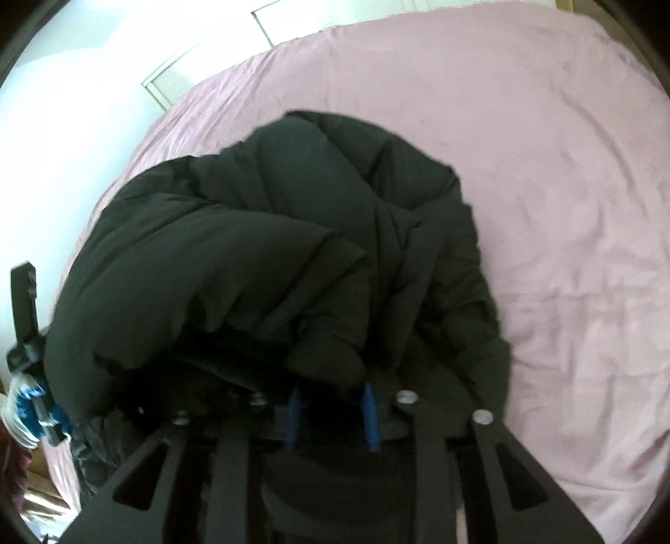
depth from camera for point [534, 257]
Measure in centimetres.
14.5

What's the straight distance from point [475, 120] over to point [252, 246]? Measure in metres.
0.275

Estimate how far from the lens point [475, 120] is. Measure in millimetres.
205

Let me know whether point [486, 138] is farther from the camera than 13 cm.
Yes

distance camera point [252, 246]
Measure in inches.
3.2

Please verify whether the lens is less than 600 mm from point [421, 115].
Yes

